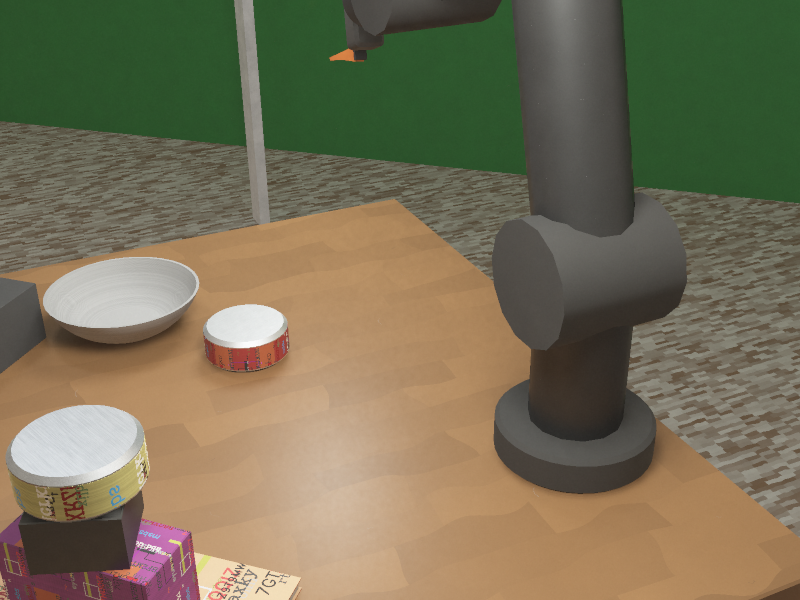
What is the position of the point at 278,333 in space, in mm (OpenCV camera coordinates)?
(-121, 33, 1028)

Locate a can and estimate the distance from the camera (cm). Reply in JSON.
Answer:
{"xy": [246, 338], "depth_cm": 101.7}

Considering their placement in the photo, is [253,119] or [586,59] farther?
[253,119]

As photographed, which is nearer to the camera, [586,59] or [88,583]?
[88,583]

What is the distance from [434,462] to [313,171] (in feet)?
10.75

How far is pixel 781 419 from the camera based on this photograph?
2.57m

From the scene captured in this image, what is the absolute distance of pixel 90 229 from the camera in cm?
362.3

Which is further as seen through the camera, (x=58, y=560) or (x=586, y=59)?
(x=586, y=59)

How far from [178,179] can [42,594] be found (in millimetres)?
3455

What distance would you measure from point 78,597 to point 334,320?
0.49 metres

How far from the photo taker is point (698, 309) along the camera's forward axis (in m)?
3.07

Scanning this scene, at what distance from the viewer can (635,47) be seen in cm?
367.5

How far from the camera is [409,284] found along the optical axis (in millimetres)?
1189

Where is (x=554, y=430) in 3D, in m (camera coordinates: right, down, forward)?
(0.129, 0.109, 0.866)

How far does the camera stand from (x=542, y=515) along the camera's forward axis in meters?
0.83

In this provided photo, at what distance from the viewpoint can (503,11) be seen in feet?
12.33

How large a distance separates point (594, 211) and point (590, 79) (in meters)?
0.10

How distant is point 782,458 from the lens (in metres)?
2.43
